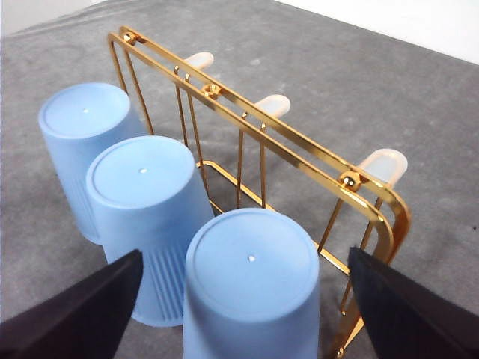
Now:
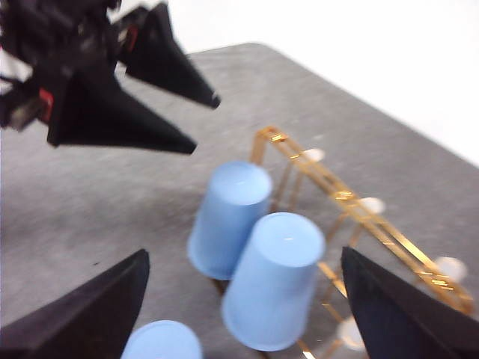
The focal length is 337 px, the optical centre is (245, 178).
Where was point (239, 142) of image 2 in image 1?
[163, 85]
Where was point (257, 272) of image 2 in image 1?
[102, 227]
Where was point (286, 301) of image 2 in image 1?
[157, 258]
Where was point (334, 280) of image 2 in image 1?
hidden
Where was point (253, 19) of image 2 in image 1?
out of view
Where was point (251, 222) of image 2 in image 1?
hidden
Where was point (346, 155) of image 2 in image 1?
[291, 75]
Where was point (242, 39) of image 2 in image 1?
out of view
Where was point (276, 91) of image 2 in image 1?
[207, 21]
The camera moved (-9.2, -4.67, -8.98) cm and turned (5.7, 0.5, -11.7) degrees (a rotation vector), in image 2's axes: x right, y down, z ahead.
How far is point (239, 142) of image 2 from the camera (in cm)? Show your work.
Same point in image 1: (163, 85)
Lens distortion: small
With the camera's turn undone = (163, 85) rotated by (-5.7, -0.5, 11.7) degrees = (179, 105)
Parallax in x = 179 − 239 = -60 px
Pixels from centre = 179 − 245 = -66 px
Depth = (focal length × move right − pixels from centre × move ahead) ÷ parallax = (337 × (-9.2) − (-66) × (-8.98)) ÷ (-60) = (-3100.4 − 592.68) ÷ (-60) = -3693.08 ÷ (-60) = 61.6 cm
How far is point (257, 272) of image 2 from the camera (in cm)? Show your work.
Same point in image 1: (102, 227)
Lens distortion: small
With the camera's turn undone = (102, 227) rotated by (-5.7, -0.5, 11.7) degrees = (86, 231)
Parallax in x = 86 − 257 = -171 px
Pixels from centre = 86 − 245 = -159 px
Depth = (focal length × move right − pixels from centre × move ahead) ÷ parallax = (337 × (-9.2) − (-159) × (-8.98)) ÷ (-171) = (-3100.4 − 1427.82) ÷ (-171) = -4528.22 ÷ (-171) = 26.5 cm
